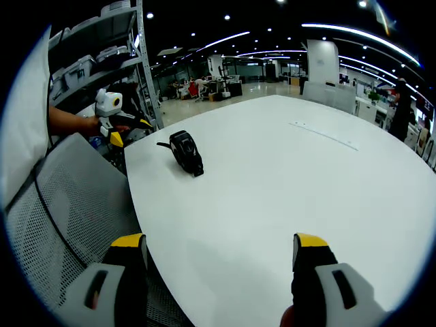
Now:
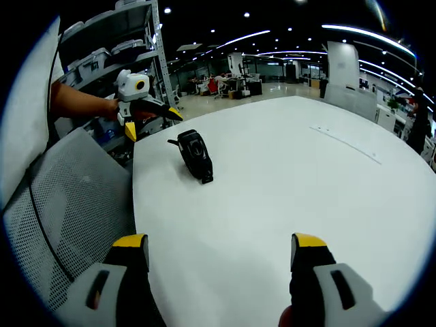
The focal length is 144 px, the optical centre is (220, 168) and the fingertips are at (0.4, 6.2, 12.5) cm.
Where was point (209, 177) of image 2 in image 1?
[200, 170]
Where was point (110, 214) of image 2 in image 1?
[112, 211]
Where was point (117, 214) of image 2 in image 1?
[118, 211]
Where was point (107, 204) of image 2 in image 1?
[108, 204]
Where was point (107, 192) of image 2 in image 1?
[106, 193]
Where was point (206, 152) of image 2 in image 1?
[196, 150]
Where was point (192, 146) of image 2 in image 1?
[184, 144]
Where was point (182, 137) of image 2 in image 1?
[174, 138]
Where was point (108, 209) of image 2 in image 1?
[109, 208]
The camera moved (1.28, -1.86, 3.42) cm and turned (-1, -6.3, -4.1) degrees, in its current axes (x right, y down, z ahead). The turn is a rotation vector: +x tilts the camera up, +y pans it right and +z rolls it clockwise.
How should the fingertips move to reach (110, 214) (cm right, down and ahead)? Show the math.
Same point in image 1: (112, 211)
Lens distortion: too large to triangulate
Depth: about 19.6 cm
Right of the camera: about -20.2 cm
Down from the camera: about 8.4 cm
Offset = (right, down, depth) - fingertips = (-20.2, 8.4, 19.6) - (0.4, 6.2, 12.5) = (-20.6, 2.2, 7.1) cm
Between the fingers? no
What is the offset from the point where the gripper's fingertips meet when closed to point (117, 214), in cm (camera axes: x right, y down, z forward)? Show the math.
Same point in image 1: (118, 211)
Lens distortion: large, but it has little effect on this depth
Without the rotation = (118, 211) rotated by (1, 6.3, 4.1) degrees = (138, 199)
Shift in x = 138 - 117 = 21 px
Pixels from centre = 138 - 220 = -82 px
Depth = (focal length * move right - pixels from centre * move ahead) / shift = (144 * 1.28 - (-82) * 3.42) / 21 = (184.32 - (-280.44)) / 21 = 464.76 / 21 = 22.1 cm
Right of the camera: about -20.4 cm
Down from the camera: about 9.1 cm
Offset = (right, down, depth) - fingertips = (-20.4, 9.1, 22.1) - (0.4, 6.2, 12.5) = (-20.8, 2.9, 9.6) cm
Between the fingers? no
